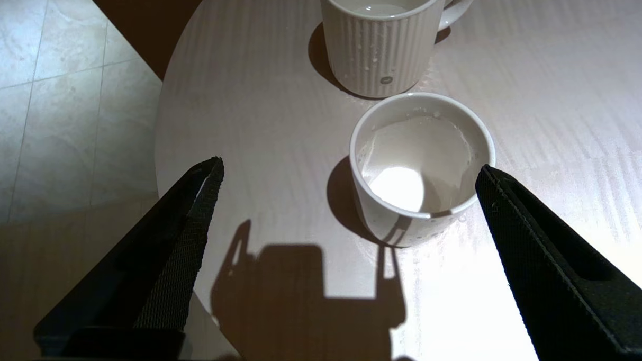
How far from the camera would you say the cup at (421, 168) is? roughly 27.7 centimeters
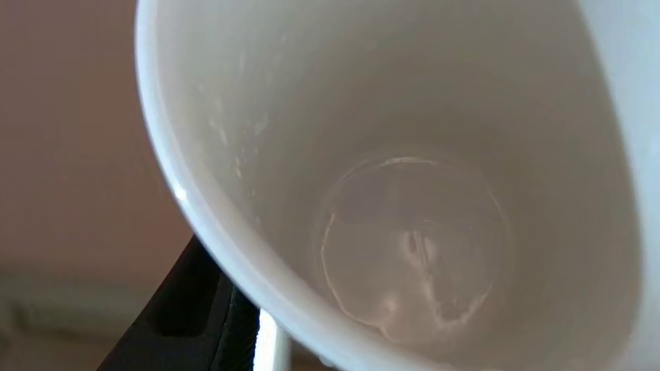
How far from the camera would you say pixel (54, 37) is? roughly 32.1 centimeters
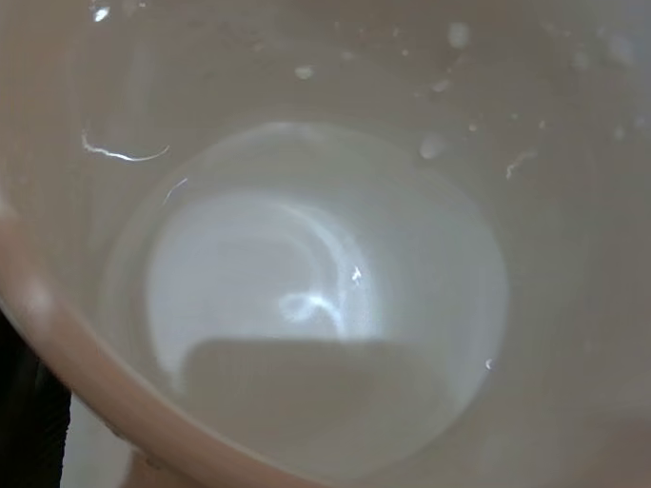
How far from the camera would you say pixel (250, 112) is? roughly 12.9 centimeters
